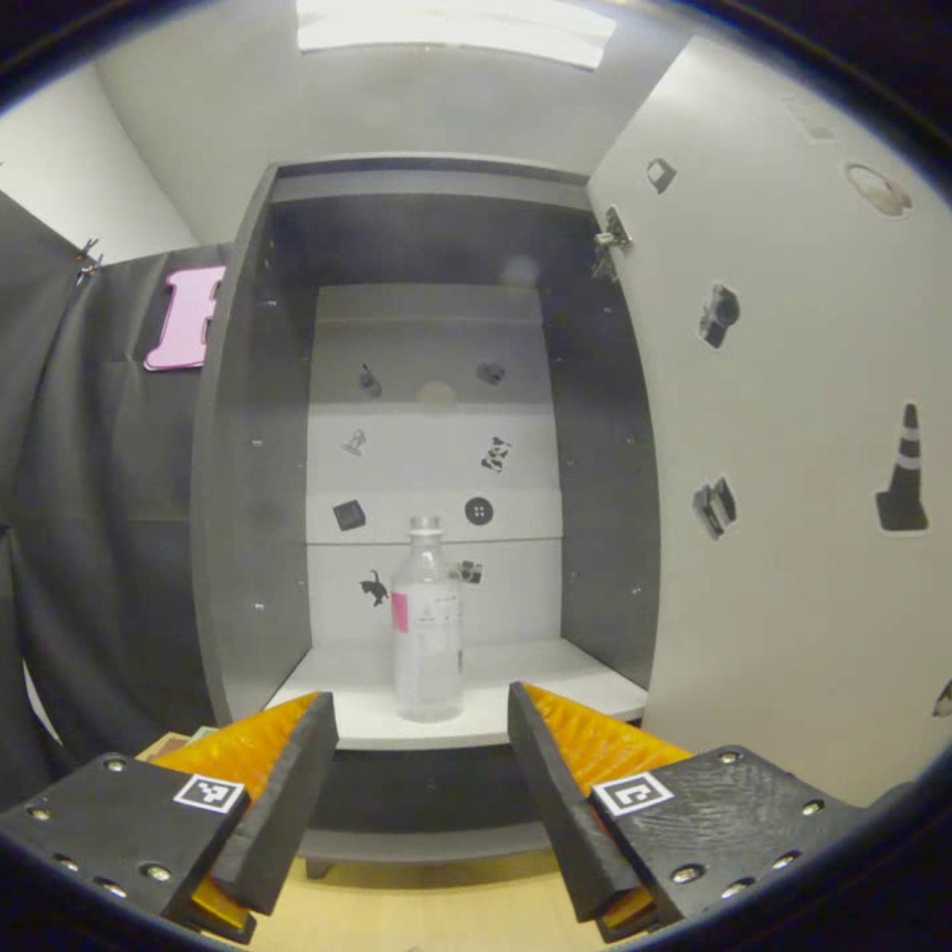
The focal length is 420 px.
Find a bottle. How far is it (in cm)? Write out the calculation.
Location: (421, 583)
Opposite edges: (392, 619), (461, 617)
Size in the image = √((461 − 392)² + (619 − 617)²) = 69 px
True size ≈ 5.5 cm
Distance = focal length × true size / size in the image = 420 × 5.5 / 69 = 33.5 cm
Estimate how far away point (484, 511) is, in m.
0.577
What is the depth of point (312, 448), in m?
0.590
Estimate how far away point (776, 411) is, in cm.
18.1
